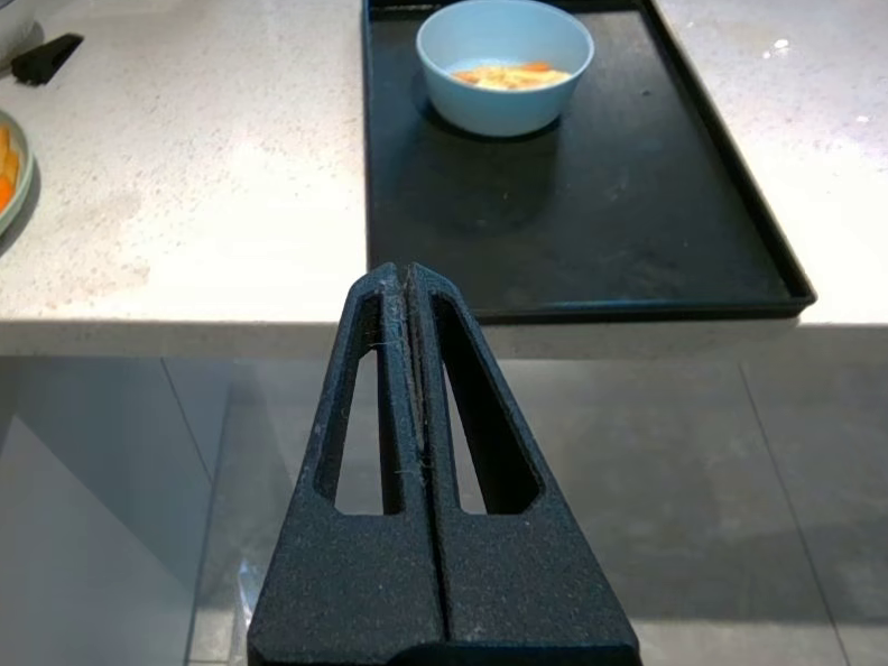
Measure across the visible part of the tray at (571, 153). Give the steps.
Actual size ≈ 25.3 cm
Endpoints: (365, 158), (737, 150)
Apparent size = √((737 - 365)² + (158 - 150)²) = 372 px
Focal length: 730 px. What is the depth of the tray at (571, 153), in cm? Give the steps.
Distance from the camera = focal length × actual size / apparent size = 730 × 25.3 / 372 = 49.6 cm
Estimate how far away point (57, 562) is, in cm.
60.7
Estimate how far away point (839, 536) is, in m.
1.15
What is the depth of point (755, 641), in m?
1.07
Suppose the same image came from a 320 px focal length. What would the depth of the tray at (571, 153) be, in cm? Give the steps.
Distance from the camera = focal length × actual size / apparent size = 320 × 25.3 / 372 = 21.8 cm
